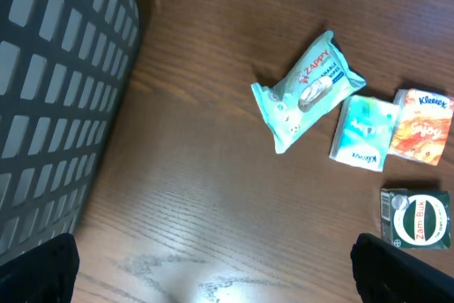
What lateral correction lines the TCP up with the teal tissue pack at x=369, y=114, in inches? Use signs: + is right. 6.6
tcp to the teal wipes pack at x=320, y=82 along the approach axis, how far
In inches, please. 8.9
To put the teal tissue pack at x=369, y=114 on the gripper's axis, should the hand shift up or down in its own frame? down
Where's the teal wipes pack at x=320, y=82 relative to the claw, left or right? right
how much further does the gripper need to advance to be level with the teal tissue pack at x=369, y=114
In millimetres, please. 217
